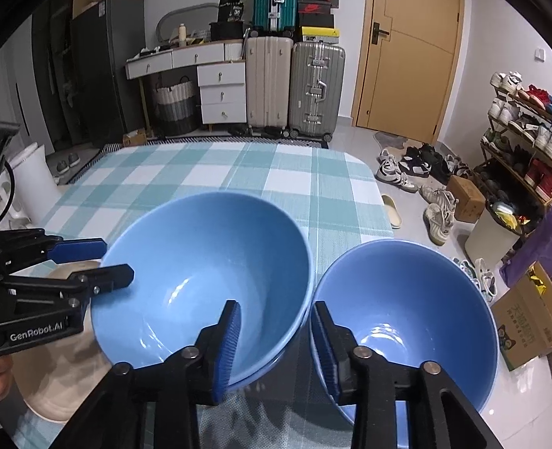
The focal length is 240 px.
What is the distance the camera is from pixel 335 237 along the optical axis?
1.122 ft

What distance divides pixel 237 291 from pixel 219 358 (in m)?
0.156

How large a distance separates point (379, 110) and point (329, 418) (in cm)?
275.8

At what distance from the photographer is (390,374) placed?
5.9 cm

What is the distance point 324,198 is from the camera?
0.411 m

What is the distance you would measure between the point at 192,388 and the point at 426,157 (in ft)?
6.859

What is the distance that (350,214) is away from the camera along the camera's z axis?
384 mm

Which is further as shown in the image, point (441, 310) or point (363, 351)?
point (441, 310)

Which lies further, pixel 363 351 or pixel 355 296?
pixel 355 296

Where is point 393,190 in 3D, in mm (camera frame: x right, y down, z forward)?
(754, -231, 1385)

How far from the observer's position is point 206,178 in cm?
45.6

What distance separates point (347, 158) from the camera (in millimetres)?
542

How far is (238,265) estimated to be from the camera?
0.780ft

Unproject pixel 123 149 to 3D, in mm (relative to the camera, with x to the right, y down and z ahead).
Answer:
(-475, -250, 604)

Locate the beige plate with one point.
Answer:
[56, 372]

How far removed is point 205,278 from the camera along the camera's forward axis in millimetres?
234

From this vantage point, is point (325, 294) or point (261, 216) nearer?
point (325, 294)

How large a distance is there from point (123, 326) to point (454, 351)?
0.318 meters
